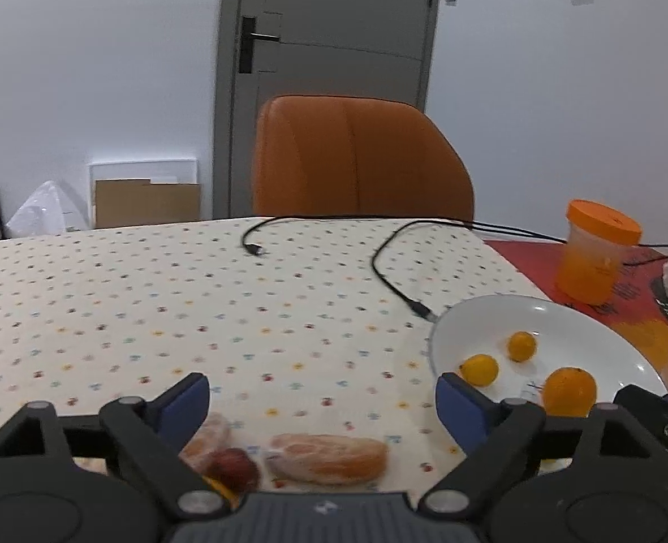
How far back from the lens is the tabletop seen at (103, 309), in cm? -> The depth is 33.4 centimetres.
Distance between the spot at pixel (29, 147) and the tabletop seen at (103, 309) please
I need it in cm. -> 152.7 centimetres or so.
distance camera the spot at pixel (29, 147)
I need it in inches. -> Around 52.3 inches.
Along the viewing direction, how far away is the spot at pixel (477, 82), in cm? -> Depth: 132.9 centimetres.
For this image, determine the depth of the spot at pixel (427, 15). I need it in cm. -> The spot at pixel (427, 15) sits about 151.2 centimetres away.
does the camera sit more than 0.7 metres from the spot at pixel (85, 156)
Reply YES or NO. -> YES
